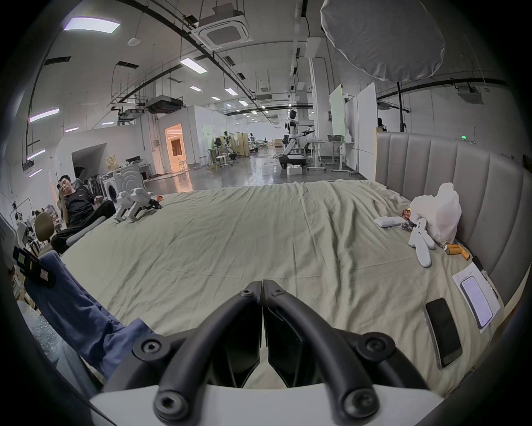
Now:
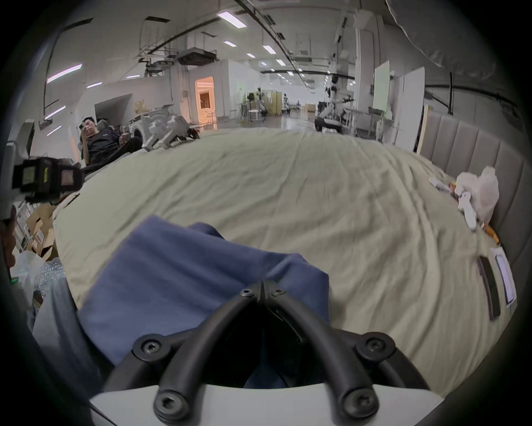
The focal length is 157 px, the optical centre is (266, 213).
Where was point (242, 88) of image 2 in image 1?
[209, 133]
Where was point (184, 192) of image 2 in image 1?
[141, 283]
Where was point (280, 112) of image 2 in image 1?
[248, 152]
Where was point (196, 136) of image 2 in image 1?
[158, 206]
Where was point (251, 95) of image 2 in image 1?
[218, 140]
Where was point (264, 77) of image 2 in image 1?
[230, 119]
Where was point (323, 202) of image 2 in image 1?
[235, 292]
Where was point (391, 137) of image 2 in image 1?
[354, 159]
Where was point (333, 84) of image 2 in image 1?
[292, 119]
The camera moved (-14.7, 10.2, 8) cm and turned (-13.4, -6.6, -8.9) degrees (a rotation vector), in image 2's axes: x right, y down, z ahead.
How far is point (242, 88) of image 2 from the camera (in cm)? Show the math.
In image 1: (209, 133)
Lens distortion: too large to triangulate
Depth ≈ 549.3 cm
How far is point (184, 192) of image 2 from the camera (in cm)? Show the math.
In image 1: (141, 283)
Lens distortion: too large to triangulate
Depth ≈ 29.6 cm
